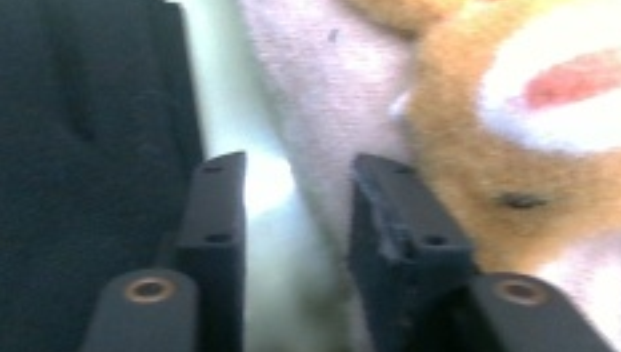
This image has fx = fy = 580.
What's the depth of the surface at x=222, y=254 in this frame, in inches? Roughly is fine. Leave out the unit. 3
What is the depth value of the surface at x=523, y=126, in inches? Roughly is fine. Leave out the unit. 3
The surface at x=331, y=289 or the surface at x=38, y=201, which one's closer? surface at x=38, y=201
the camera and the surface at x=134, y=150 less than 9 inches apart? Yes.
